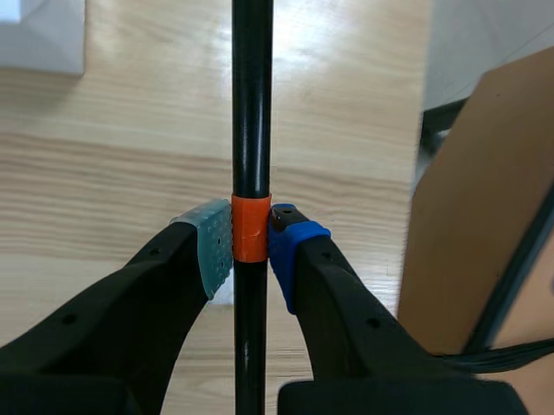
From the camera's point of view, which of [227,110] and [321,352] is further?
[227,110]

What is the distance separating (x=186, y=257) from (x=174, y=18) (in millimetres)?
215

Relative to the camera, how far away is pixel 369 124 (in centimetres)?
27.7

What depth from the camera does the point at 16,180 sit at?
8.81 inches

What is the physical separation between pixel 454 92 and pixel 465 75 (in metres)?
0.06

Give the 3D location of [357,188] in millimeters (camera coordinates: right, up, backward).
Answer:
(62, 14, -279)

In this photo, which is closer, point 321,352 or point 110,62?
point 321,352

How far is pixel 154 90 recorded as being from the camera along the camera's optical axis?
0.24m

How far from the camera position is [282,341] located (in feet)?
0.90

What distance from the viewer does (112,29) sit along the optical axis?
0.750ft

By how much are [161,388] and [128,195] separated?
183 mm

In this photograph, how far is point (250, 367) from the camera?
0.12 metres

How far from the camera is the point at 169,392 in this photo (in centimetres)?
25.7

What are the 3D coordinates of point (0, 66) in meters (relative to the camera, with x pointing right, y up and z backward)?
(-0.182, 0.090, -0.215)

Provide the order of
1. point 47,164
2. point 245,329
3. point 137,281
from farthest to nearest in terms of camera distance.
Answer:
point 47,164 > point 245,329 > point 137,281

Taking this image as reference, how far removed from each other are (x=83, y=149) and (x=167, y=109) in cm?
6.3

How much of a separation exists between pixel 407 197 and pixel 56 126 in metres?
0.27

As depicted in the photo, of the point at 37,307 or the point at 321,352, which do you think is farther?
the point at 37,307

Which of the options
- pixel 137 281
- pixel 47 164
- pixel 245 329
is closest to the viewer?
pixel 137 281

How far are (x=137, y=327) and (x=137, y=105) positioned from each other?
0.672ft

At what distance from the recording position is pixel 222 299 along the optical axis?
0.26 m

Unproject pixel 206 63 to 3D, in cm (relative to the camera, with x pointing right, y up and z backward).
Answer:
(-5.5, 10.3, -24.5)

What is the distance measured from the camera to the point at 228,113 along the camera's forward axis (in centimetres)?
25.1
